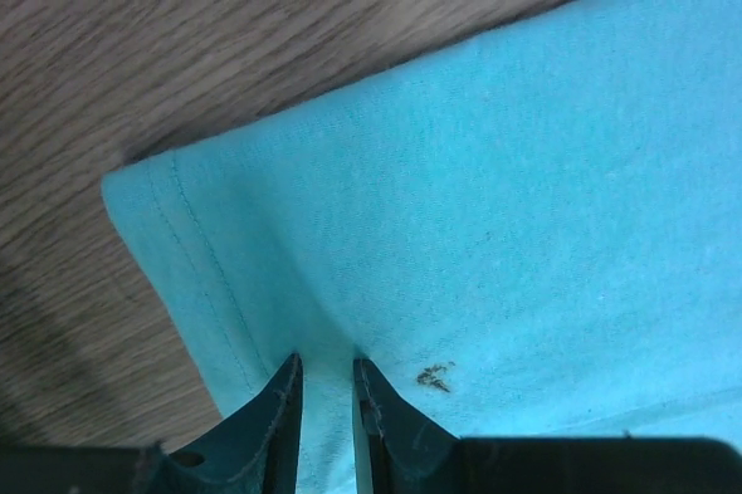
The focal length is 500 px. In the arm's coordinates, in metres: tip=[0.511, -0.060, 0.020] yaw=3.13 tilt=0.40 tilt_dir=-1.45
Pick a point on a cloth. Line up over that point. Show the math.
Cloth: at (508, 210)
Where the gripper would land: (330, 359)
Offset right in the image ≈ 0.046 m
Offset up in the image ≈ 0.049 m
Image right, in the arm's axes = (cos(yaw), sin(yaw)) = (cos(3.13), sin(3.13)) = (-1.000, 0.012)
Image up, in the arm's axes = (-sin(yaw), cos(yaw)) = (-0.012, -1.000)
Move = offset right · image right + offset up · image up = 0.046 · (-1.000, 0.012) + 0.049 · (-0.012, -1.000) = (-0.047, -0.048) m
New position = tip + move = (0.511, -0.060) + (-0.047, -0.048) = (0.464, -0.108) m
Distance to move = √((-0.047)² + (-0.048)²) = 0.067 m
Lined up before moving (within 0.02 m)? 0.067 ≥ 0.02, so no
